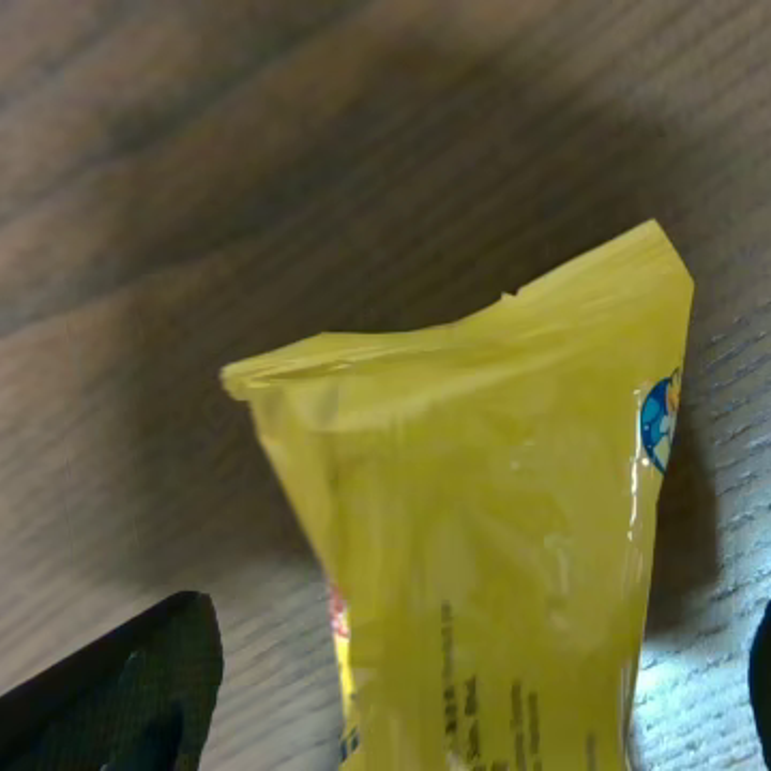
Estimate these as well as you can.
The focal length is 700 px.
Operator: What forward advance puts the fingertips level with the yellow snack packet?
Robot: 0.6 centimeters
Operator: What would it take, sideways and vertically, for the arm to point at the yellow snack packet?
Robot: Left 0.1 centimeters / up 2.8 centimeters
